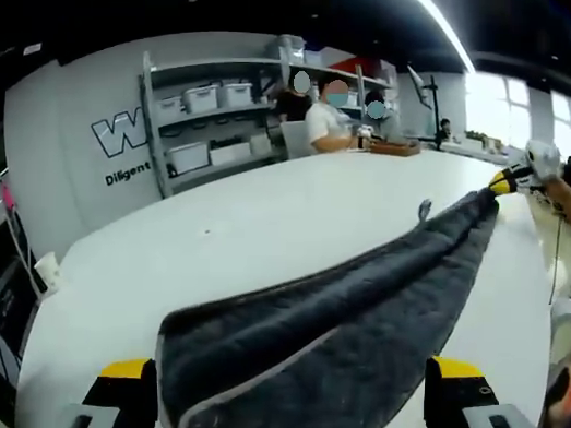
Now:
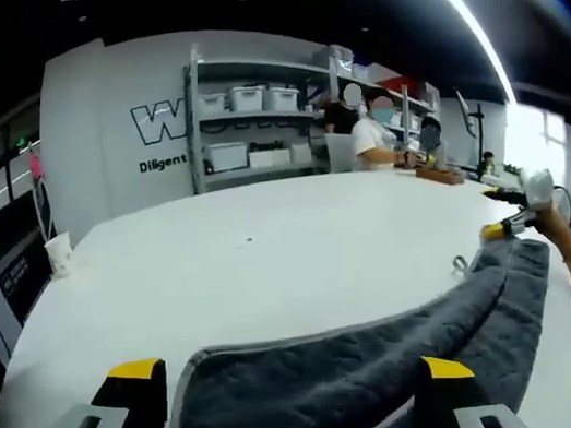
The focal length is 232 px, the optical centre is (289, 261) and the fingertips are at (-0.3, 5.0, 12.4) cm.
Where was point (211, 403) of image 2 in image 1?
[179, 350]
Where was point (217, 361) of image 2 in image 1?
[182, 322]
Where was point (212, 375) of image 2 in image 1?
[178, 333]
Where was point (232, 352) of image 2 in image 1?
[191, 311]
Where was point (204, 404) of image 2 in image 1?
[174, 352]
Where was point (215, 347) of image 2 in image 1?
[178, 311]
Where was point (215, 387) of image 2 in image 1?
[182, 339]
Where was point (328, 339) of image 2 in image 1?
[270, 293]
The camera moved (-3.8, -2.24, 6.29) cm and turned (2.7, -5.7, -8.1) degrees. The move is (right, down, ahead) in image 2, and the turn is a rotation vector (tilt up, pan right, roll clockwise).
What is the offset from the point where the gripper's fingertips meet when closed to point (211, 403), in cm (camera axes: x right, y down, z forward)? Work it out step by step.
Same point in image 1: (179, 350)
Lens distortion: too large to triangulate
Depth by eye: about 14.0 cm
Right of the camera: about -5.8 cm
Down from the camera: about 10.4 cm
Offset = (right, down, depth) - fingertips = (-5.8, 10.4, 14.0) - (-0.3, 5.0, 12.4) = (-5.5, 5.4, 1.6) cm
If I closed now, would that point be between the fingertips? no
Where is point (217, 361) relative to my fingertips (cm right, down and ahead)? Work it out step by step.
Same point in image 1: (182, 322)
Lens distortion: too large to triangulate
Depth by eye: about 17.5 cm
Right of the camera: about -6.0 cm
Down from the camera: about 8.4 cm
Offset = (right, down, depth) - fingertips = (-6.0, 8.4, 17.5) - (-0.3, 5.0, 12.4) = (-5.7, 3.4, 5.1) cm
If I closed now, would that point be between the fingertips? no
